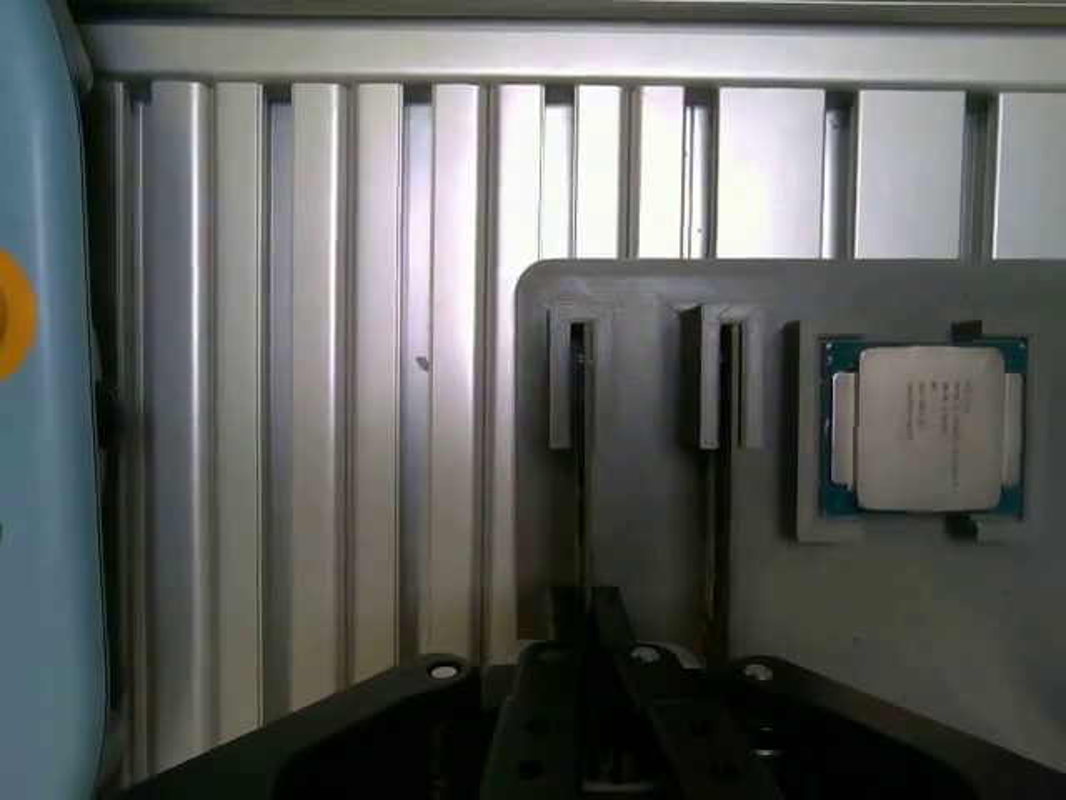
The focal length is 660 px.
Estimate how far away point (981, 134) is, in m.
0.186
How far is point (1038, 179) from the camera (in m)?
0.184
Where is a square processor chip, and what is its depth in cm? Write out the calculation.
Location: (920, 417)
Edges: (821, 427), (1021, 427)
Size in the image = 1021 − 821 = 200 px
True size ≈ 5.1 cm
Depth = focal length × true size ÷ size in the image = 660 × 5.1 ÷ 200 = 16.8 cm
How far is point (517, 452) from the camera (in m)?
0.183
